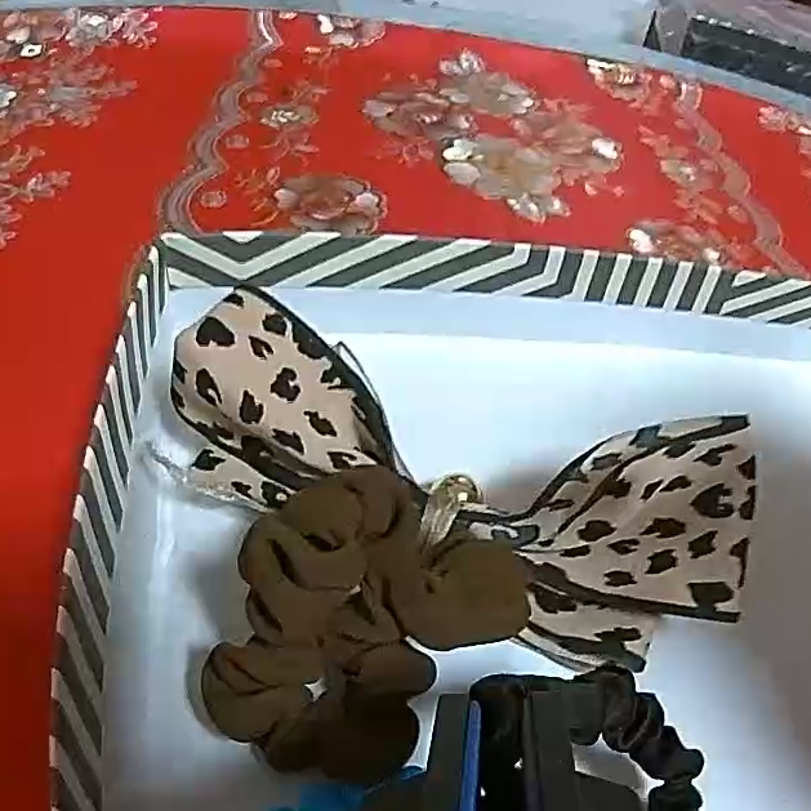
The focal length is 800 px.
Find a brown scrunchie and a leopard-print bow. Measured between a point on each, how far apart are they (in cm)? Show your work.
Brown scrunchie: pixel (342, 574), depth: about 14.5 cm
Leopard-print bow: pixel (642, 527), depth: about 18.0 cm
Difference in the image plane: about 6.2 cm
Depth difference = 18.0 - 14.5 = 3.5 cm
Total distance = sqrt(difference in the image plane^2 + depth difference^2) = sqrt(6.2^2 + 3.5^2) = 7.1 cm
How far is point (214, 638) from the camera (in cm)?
16.8
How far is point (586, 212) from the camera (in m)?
0.326
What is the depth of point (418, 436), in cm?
21.7
